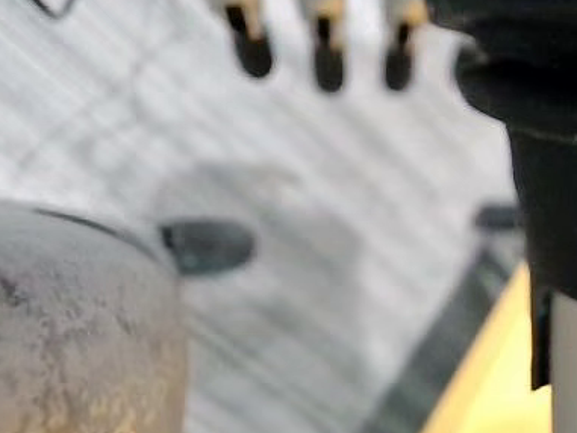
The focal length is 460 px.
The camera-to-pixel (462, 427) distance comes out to 17.3 in.
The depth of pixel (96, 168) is 21.1 in.
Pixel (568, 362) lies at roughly 2.5 in from the camera.
